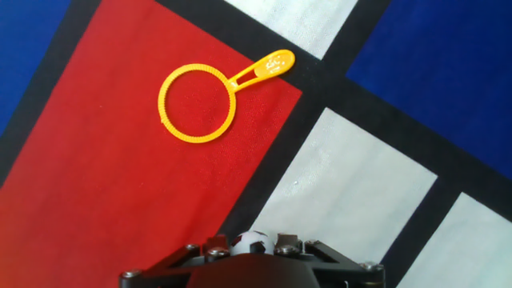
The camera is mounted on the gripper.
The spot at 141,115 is 0mm above the table.
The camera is 277mm above the table.
